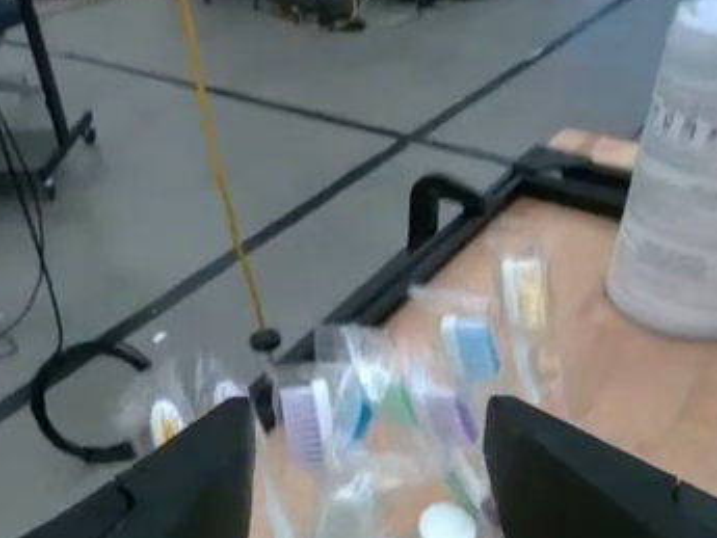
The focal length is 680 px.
For point (314,445) and point (298,158), whose distance to the camera is larger? Point (298,158).
For point (277,140) and point (688,298), whose distance to the camera is larger? Point (277,140).
For point (464,410) and point (71,90), whose distance to the camera is larger? Point (71,90).
Find the distance between point (73,229) and the camera. [cm] 232 cm.
What is the Euclidean distance between point (298,158) and point (314,445), in cm? 259 cm.
